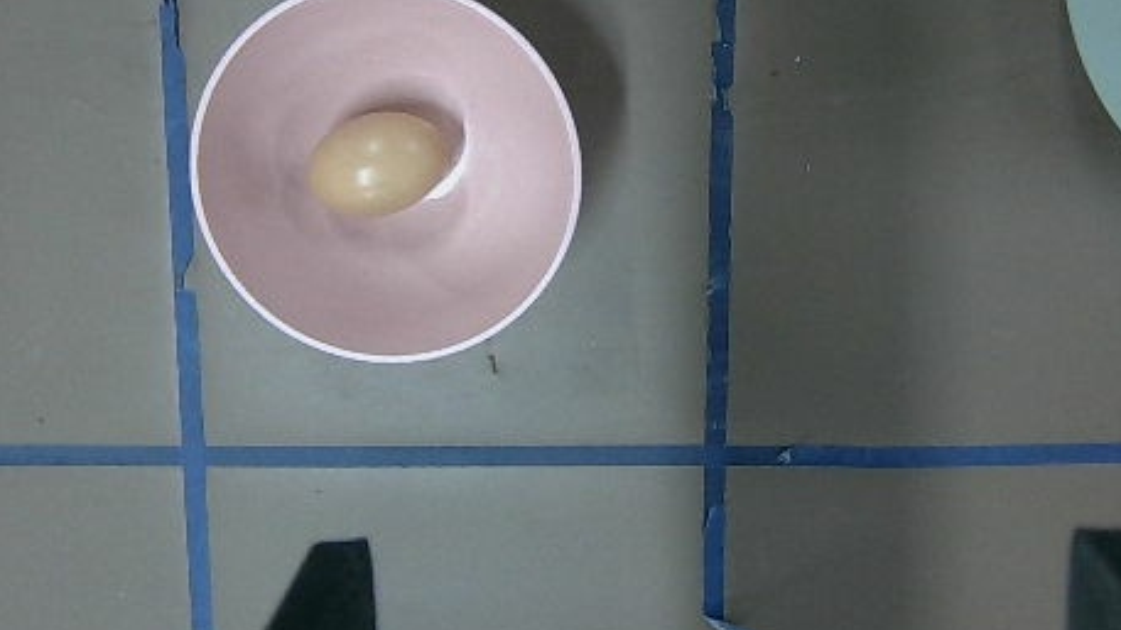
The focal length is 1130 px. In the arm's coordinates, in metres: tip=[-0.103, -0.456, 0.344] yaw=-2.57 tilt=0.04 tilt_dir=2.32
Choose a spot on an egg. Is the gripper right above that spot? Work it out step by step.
Egg: at (378, 163)
Spot straight below the gripper: (647, 172)
Error right in the picture: about -0.111 m
Error up in the picture: about 0.010 m
Picture right, in the arm's axes = (cos(yaw), sin(yaw)) = (cos(-2.57), sin(-2.57)) = (-0.841, -0.541)
Picture up, in the arm's axes = (-sin(yaw), cos(yaw)) = (0.541, -0.841)
Move = error right * picture right + error up * picture up = -0.111 * (-0.841, -0.541) + 0.010 * (0.541, -0.841) = (0.099, 0.052) m
Goal = tip + move = (-0.103, -0.456) + (0.099, 0.052) = (-0.004, -0.404) m
Length of the move = sqrt(0.099^2 + 0.052^2) = 0.112 m
Lined up (within 0.02 m)? 0.112 >= 0.02, so no
